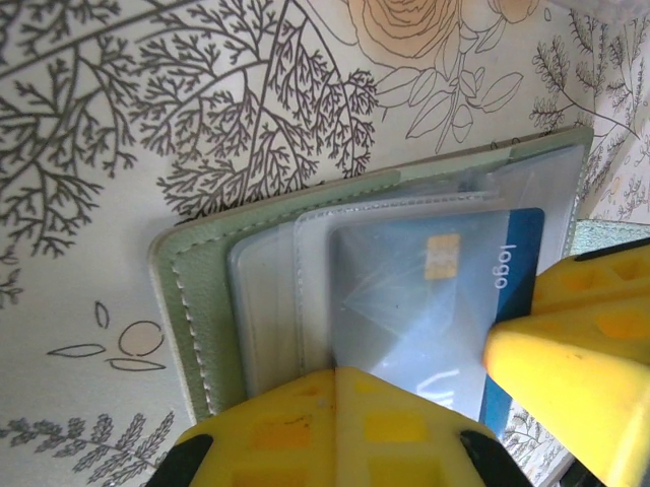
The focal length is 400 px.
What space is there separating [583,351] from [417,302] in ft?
0.12

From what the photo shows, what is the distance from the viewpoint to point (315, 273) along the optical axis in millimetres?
84

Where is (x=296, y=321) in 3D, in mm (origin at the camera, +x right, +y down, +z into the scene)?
(-7, 17, 85)

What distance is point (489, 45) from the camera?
10.2cm

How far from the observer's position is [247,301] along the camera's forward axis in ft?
0.25

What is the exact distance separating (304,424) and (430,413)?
0.073 ft

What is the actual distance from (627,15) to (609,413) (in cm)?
14.4

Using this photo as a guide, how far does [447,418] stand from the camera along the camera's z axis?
0.07m

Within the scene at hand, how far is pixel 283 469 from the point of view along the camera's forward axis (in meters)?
0.06

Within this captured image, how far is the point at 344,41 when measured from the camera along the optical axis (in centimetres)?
7.6

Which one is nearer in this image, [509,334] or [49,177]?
[49,177]

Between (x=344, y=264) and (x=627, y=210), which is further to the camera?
(x=627, y=210)

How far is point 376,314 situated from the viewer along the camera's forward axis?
96mm

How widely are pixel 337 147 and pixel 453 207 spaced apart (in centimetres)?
3.3

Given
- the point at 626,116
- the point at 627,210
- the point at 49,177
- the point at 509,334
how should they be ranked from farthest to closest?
1. the point at 627,210
2. the point at 626,116
3. the point at 509,334
4. the point at 49,177

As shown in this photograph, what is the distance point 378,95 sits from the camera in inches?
3.36

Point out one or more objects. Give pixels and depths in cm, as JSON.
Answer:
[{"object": "blue credit card", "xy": [513, 258], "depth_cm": 9.9}]

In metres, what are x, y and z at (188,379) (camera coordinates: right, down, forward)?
(-0.027, 0.027, 0.077)
